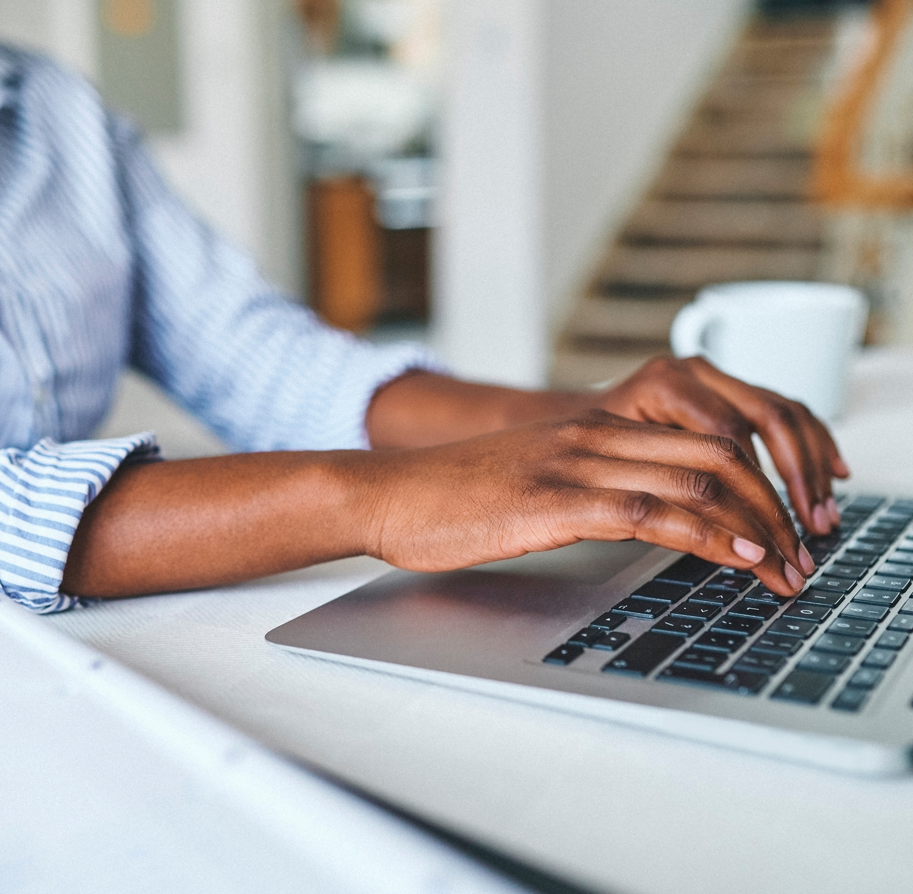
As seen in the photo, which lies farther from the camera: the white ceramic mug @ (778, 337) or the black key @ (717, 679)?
The white ceramic mug
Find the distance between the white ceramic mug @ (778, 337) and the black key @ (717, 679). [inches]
About 16.9 in
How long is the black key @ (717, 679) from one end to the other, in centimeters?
About 3.5 cm
